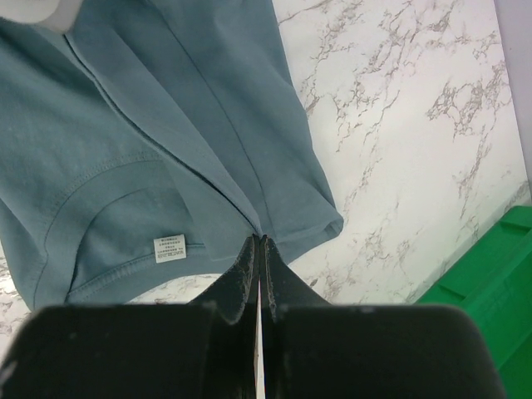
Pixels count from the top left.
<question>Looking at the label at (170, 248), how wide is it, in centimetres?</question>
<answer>2.5 centimetres.</answer>
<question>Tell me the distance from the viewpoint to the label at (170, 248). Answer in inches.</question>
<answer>10.6 inches.</answer>
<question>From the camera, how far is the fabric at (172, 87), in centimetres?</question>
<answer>25.3 centimetres.</answer>
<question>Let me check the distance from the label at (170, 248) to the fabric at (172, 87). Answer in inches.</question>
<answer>5.1 inches.</answer>
